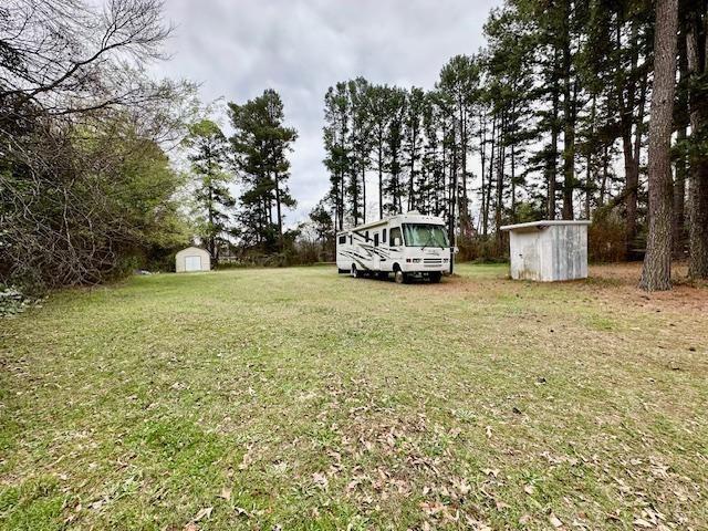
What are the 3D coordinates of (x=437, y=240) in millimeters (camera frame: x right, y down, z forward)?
(2987, -890, 10688)

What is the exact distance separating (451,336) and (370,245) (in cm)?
847

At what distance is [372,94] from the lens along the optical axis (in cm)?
2684

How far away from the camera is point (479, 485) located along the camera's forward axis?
166 centimetres

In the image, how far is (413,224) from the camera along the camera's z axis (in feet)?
34.2

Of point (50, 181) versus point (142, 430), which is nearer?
point (142, 430)

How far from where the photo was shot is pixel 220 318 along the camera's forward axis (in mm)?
5590

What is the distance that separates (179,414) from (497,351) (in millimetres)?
3403

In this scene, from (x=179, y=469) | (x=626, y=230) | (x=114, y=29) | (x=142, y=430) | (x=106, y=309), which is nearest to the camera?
(x=179, y=469)

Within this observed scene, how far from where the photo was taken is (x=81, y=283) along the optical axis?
4090mm

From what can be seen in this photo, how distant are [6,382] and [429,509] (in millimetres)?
4080

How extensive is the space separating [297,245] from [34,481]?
26.3 meters

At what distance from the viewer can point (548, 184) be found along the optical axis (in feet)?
61.0

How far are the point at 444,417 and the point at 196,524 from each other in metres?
1.69

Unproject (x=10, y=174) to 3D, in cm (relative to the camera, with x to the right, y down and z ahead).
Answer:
(-394, -105, 343)

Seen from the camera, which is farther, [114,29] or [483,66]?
[483,66]

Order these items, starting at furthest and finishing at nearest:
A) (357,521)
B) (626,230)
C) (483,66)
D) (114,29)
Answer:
(483,66) > (626,230) > (114,29) > (357,521)

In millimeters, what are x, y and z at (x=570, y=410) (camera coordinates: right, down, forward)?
(1701, 1144, 2350)

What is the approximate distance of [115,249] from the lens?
10.4 m

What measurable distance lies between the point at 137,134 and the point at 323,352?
222 inches

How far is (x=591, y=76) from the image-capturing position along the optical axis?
9602 mm

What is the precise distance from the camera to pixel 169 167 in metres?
10.7
